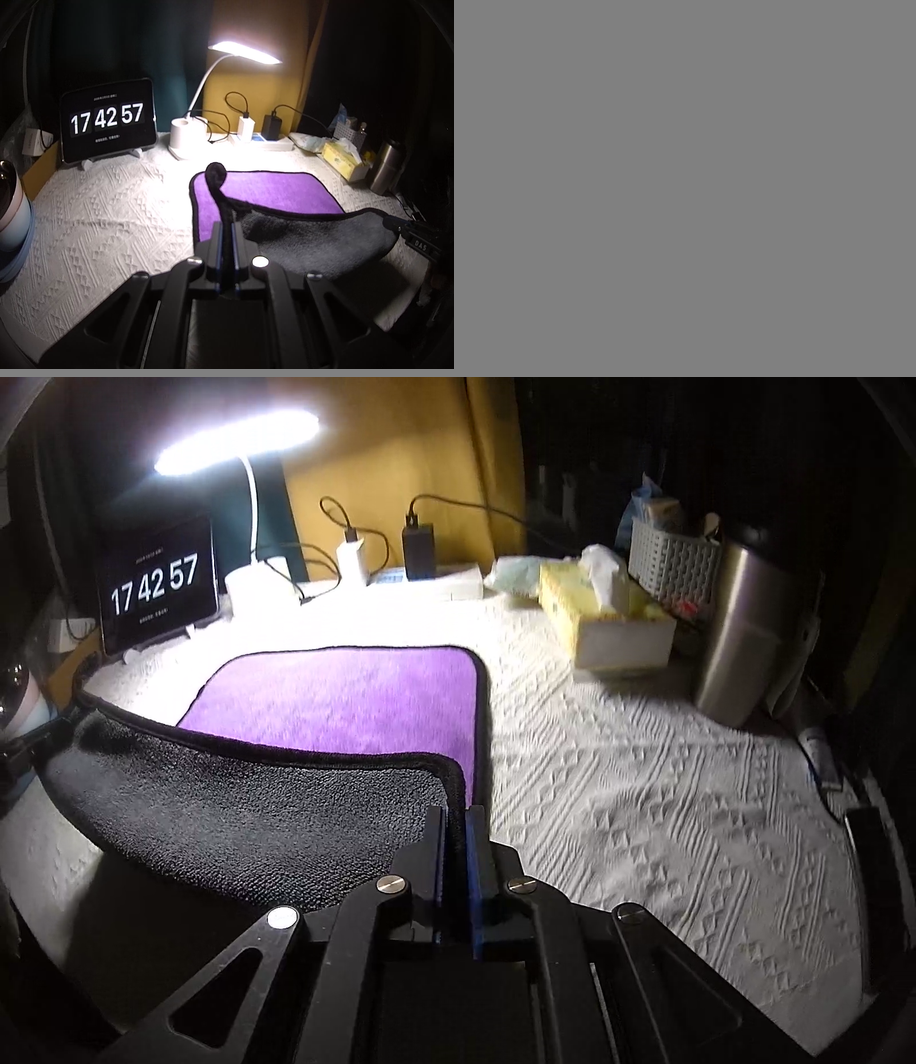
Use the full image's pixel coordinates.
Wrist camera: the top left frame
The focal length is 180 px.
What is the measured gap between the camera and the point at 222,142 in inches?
19.06

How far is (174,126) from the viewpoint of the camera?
1.236ft

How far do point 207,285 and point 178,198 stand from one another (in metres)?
0.24

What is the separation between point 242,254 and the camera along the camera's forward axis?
0.272 feet

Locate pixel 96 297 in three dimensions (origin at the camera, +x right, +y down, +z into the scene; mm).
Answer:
(-157, 136, 133)

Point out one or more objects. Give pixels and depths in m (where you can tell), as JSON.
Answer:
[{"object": "cup", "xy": [9, 210]}, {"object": "tablet clock", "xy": [108, 128], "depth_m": 0.330}, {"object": "white textured cloth", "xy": [112, 205], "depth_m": 0.250}, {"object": "grey underside", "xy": [312, 237]}, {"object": "lit desk lamp", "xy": [187, 133], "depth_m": 0.391}, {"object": "towel", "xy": [273, 194], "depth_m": 0.332}]

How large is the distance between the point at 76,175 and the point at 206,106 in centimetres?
38.5

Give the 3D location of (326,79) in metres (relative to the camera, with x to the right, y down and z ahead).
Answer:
(0.350, -0.366, 0.460)

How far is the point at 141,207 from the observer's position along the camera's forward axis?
10.32 inches

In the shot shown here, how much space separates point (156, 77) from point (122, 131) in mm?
165

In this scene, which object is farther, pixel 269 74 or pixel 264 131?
pixel 264 131

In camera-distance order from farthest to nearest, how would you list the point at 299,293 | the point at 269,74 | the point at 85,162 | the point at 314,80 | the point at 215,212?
the point at 314,80
the point at 269,74
the point at 85,162
the point at 215,212
the point at 299,293

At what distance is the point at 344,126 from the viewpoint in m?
0.49

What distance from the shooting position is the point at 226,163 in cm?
39.9

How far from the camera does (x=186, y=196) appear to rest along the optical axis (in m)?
0.30

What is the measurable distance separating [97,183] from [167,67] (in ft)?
1.05

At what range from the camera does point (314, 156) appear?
0.52 meters
